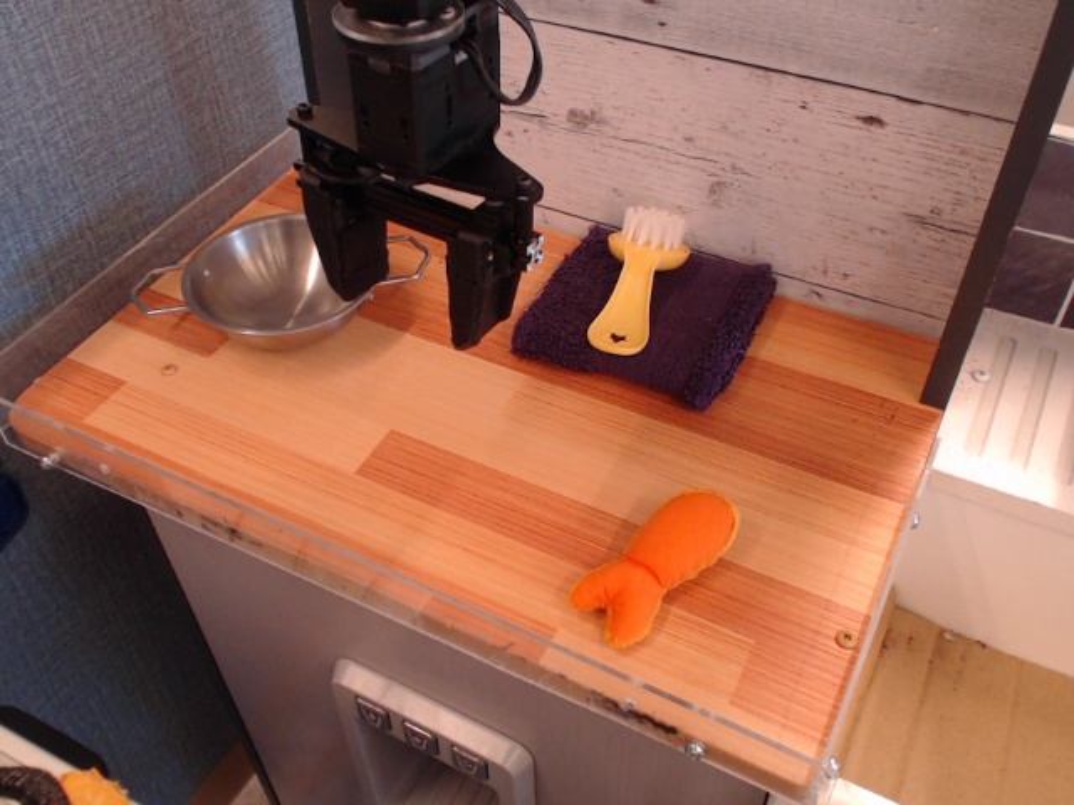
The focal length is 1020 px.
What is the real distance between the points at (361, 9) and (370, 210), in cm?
7.6
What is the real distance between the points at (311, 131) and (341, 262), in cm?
4.8
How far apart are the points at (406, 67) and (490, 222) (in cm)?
5.4
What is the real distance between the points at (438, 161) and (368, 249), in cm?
6.5
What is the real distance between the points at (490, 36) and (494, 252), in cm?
7.0
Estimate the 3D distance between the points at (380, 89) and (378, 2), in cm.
2.7
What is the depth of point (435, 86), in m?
0.313
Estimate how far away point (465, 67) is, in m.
0.323
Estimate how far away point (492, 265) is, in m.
0.333
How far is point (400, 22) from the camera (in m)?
0.297
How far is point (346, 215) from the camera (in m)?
0.364
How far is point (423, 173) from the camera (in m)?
0.325
